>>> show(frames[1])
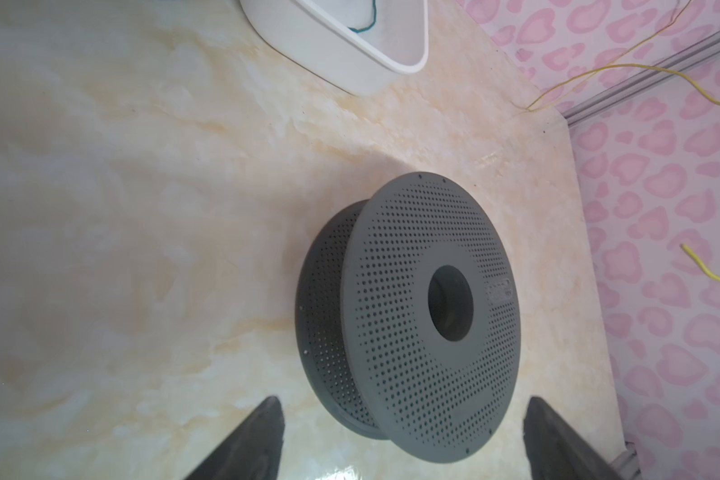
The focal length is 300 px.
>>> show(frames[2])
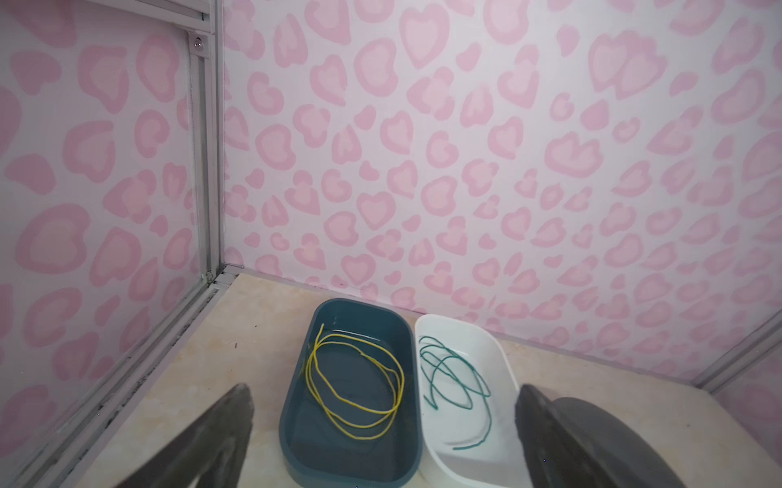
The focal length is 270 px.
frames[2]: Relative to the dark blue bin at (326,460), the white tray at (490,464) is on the right in the image.
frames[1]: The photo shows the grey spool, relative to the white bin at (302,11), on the right.
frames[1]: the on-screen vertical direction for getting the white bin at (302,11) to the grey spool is down
